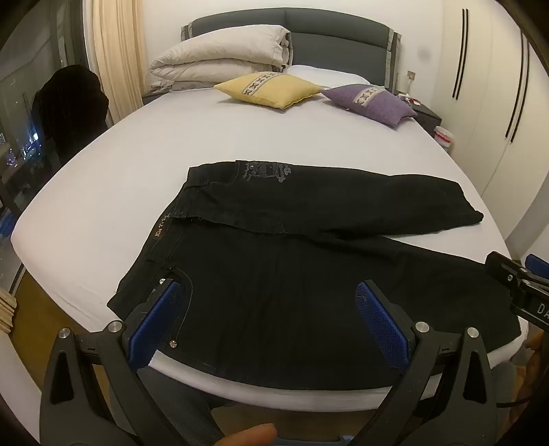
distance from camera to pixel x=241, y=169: 0.540 metres
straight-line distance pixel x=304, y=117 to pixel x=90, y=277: 0.990 metres
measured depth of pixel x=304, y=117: 0.884 metres
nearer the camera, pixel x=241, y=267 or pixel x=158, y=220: pixel x=241, y=267
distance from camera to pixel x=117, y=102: 1.841 metres
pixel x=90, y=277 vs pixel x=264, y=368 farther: pixel x=90, y=277
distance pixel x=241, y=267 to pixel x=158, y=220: 0.225 metres
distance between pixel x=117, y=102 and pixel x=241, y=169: 2.665 metres
